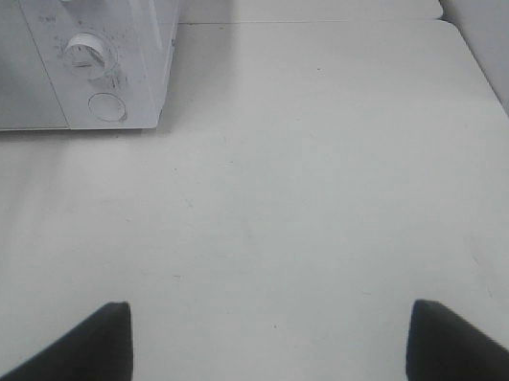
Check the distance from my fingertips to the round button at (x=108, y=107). about 16.9 inches
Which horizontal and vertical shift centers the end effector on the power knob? left by 6.0 inches / up by 1.9 inches
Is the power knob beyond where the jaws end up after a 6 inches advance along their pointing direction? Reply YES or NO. YES
